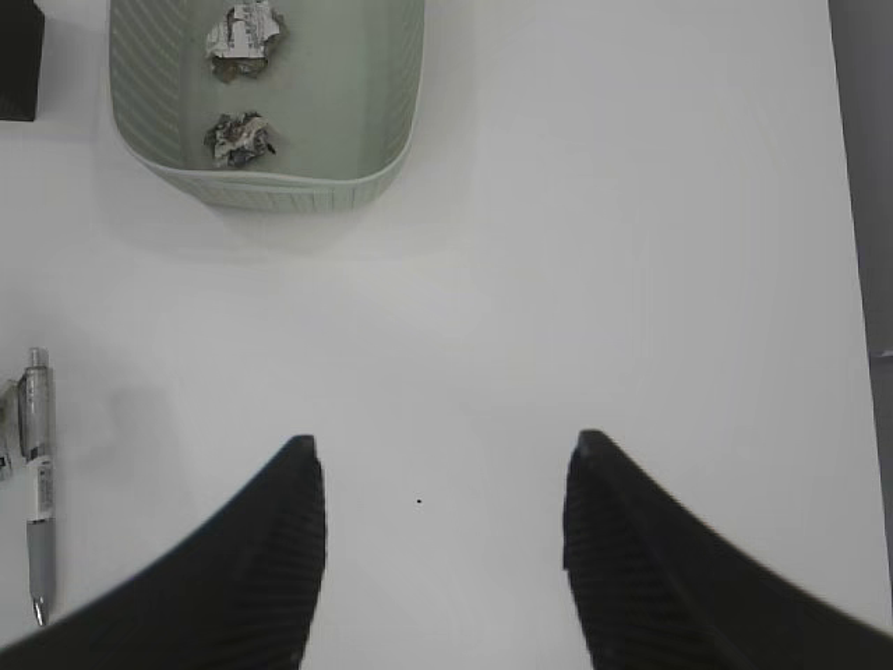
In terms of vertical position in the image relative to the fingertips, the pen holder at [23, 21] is further up.
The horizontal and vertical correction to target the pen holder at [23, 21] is 240 mm to the left and 59 mm up.
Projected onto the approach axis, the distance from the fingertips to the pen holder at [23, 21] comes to 345 mm.
